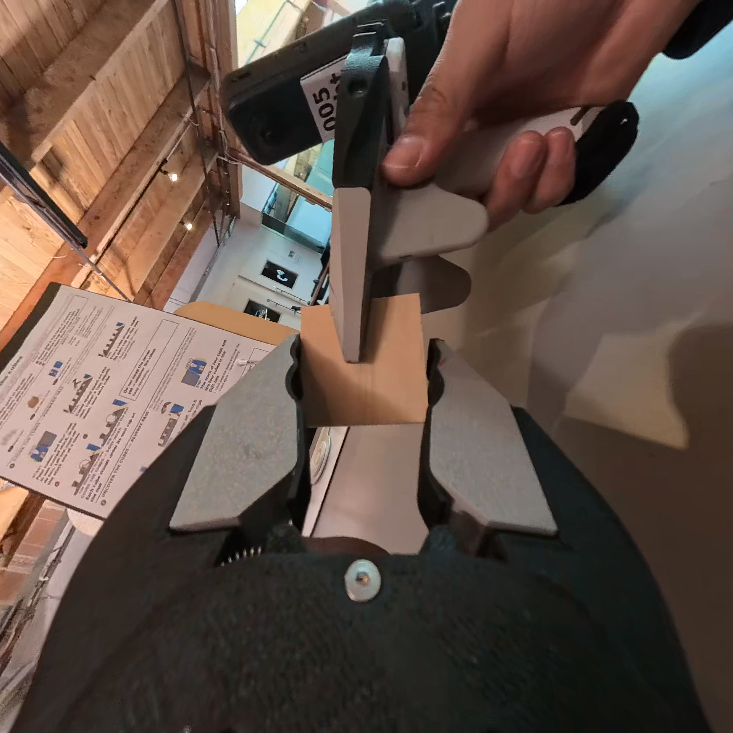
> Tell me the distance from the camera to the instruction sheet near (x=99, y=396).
438 mm
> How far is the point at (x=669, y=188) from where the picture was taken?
153 mm
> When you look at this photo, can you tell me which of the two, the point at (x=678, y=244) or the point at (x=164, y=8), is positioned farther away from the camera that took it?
the point at (x=164, y=8)
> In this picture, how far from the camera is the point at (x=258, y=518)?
65 mm
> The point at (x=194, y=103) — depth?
4047 mm
